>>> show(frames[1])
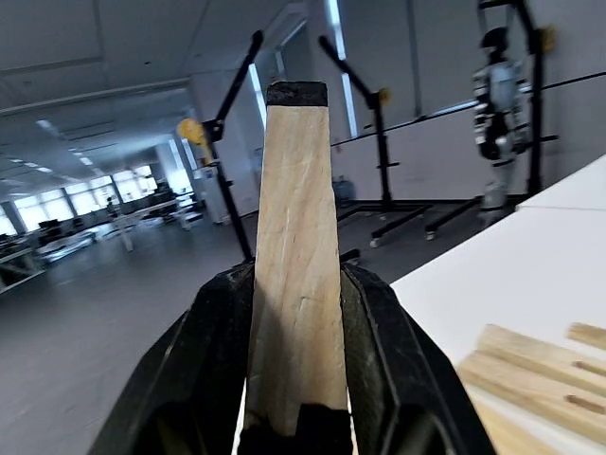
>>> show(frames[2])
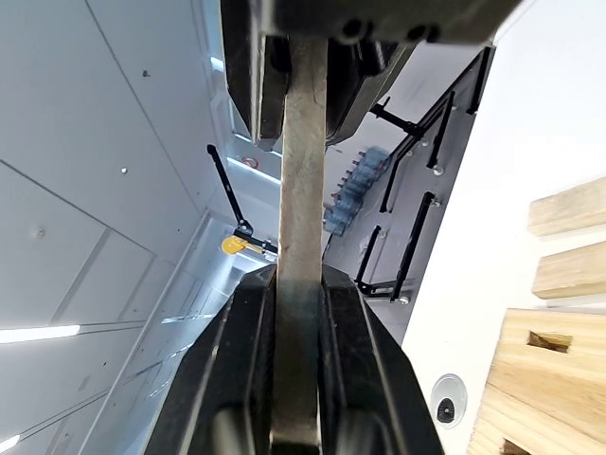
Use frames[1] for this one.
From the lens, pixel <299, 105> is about 11.5 cm away.
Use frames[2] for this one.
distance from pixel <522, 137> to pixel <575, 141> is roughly 10.0 cm
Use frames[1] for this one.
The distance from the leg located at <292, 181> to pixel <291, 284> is 3.7 cm.
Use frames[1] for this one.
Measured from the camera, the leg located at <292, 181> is 10.0 cm away.
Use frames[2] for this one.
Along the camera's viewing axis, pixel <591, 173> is 28.1 cm out.
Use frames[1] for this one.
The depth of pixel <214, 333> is 6.0 cm.
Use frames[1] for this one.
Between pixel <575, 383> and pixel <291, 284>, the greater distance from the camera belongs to pixel <575, 383>.
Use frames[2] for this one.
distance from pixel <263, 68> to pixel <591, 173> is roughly 36.0 cm
